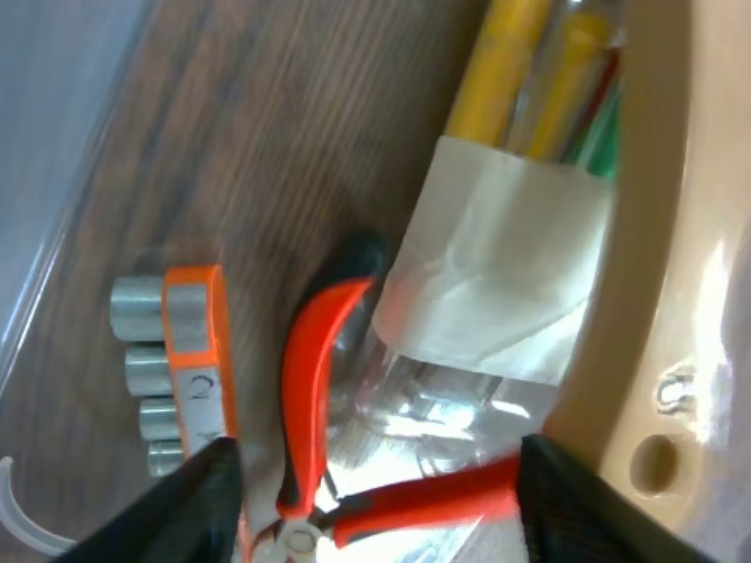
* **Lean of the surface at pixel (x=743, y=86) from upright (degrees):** 76
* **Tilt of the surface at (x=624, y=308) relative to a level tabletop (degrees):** 75
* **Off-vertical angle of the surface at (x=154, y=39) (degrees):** 90
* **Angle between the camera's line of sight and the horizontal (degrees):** 63
